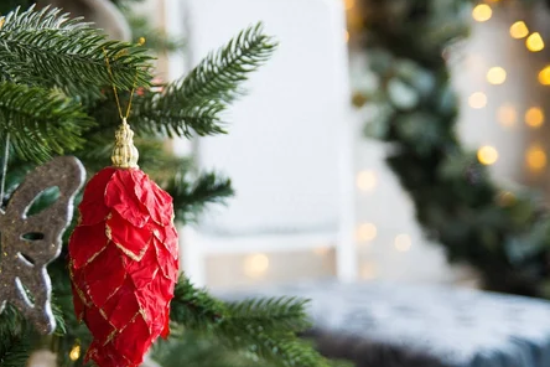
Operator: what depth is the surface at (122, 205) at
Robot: Its depth is about 0.606 m.
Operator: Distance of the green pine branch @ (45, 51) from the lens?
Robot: 0.605 m or so.
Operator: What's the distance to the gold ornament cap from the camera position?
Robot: It's about 0.631 m away.
